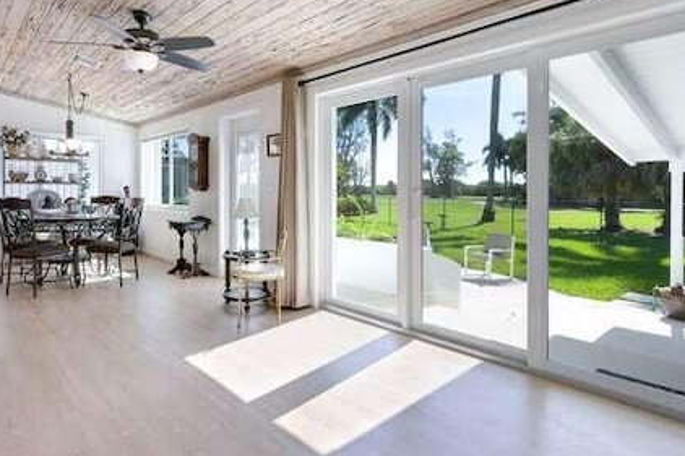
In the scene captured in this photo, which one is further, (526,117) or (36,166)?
(36,166)

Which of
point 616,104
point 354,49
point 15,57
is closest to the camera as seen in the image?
point 616,104

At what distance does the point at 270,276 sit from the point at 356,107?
5.77 ft

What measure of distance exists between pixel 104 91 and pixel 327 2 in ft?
14.1

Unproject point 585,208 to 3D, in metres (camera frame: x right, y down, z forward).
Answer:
(1.46, -0.13, 3.12)

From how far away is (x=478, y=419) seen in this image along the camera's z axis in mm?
2643

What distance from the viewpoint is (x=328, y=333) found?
156 inches

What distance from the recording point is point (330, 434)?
2383 millimetres

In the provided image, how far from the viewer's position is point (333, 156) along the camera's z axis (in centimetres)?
462

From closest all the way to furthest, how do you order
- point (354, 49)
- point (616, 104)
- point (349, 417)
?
point (349, 417)
point (616, 104)
point (354, 49)

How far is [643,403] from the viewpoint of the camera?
9.59 feet

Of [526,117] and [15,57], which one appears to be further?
[15,57]

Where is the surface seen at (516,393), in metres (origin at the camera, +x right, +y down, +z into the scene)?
(0.99, 0.96, 2.99)

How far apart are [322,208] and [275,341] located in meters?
1.51

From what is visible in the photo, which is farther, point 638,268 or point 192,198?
point 192,198

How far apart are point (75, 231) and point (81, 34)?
320 centimetres

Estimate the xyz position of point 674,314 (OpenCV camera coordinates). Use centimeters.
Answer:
(182, 46, 295)

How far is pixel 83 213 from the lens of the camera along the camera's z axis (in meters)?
6.25

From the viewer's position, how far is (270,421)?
8.09 feet

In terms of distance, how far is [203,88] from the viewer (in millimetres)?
5480

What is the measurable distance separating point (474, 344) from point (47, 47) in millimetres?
5025

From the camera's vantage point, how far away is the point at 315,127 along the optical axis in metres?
4.59

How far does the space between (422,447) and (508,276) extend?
1574 millimetres
